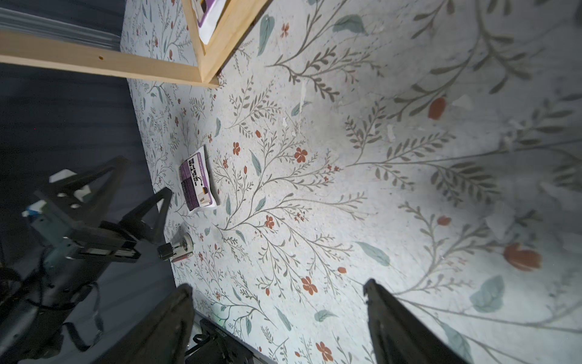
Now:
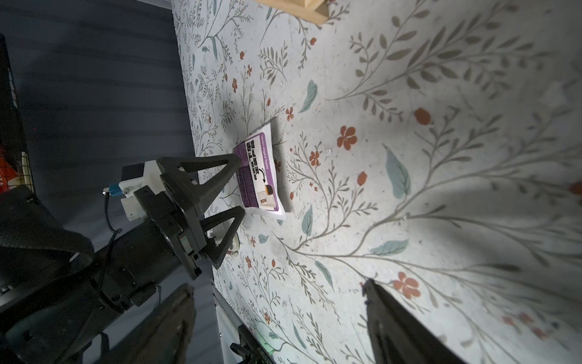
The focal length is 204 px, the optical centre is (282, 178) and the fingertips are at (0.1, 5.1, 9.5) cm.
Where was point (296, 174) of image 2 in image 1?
[218, 176]
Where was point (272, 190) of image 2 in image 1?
[207, 190]
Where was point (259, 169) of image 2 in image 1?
[198, 177]
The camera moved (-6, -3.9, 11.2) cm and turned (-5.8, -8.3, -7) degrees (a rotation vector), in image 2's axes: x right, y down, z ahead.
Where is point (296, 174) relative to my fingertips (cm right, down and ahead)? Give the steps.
Match in image 1: (218, 176)
Lens distortion: small
Corrected for the turn = (218, 176) rotated by (5.8, 8.3, 7) degrees = (251, 150)
Shift in x = 251 - 296 = -45 px
Pixels from centre = 251 - 282 = -31 px
Depth = (focal length * move right - pixels from centre * move ahead) / shift = (204 * (-6) - (-31) * 11.2) / (-45) = (-1224 - (-347.2)) / (-45) = -876.8 / (-45) = 19.5 cm
Right of the camera = (x - centre x) * depth / focal length = (296 - 282) * 19.5 / 204 = 1.3 cm
Down from the camera = (y - centre y) * depth / focal length = (174 - 178) * 19.5 / 204 = -0.4 cm
Offset = (right, down, depth) - fingertips = (1.3, -0.4, 19.5) - (0.1, 5.1, 9.5) = (1.2, -5.5, 10.0) cm
Is that point where the fingertips would close? no
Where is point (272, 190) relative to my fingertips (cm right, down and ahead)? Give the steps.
Match in image 1: (207, 190)
Lens distortion: small
Corrected for the turn = (207, 190) rotated by (5.8, 8.3, 7) degrees = (239, 162)
Shift in x = 239 - 272 = -33 px
Pixels from centre = 239 - 282 = -43 px
Depth = (focal length * move right - pixels from centre * move ahead) / shift = (204 * (-6) - (-43) * 11.2) / (-33) = (-1224 - (-481.6)) / (-33) = -742.4 / (-33) = 22.5 cm
Right of the camera = (x - centre x) * depth / focal length = (272 - 282) * 22.5 / 204 = -1.1 cm
Down from the camera = (y - centre y) * depth / focal length = (190 - 178) * 22.5 / 204 = 1.3 cm
Offset = (right, down, depth) - fingertips = (-1.1, 1.3, 22.5) - (0.1, 5.1, 9.5) = (-1.2, -3.8, 13.0) cm
Is that point where the fingertips would close? no
